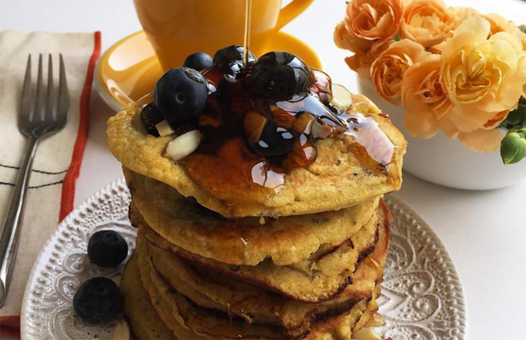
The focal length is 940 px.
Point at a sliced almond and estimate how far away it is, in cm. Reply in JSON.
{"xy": [183, 145], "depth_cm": 31.7}
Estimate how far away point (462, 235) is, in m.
0.429
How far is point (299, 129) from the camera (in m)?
0.318
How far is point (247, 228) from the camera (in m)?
0.320
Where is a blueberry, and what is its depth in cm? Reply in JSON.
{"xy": [181, 96], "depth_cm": 31.6}
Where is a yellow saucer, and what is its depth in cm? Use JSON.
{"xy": [145, 67], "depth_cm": 53.2}
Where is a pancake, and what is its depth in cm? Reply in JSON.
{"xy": [299, 185], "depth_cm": 31.4}
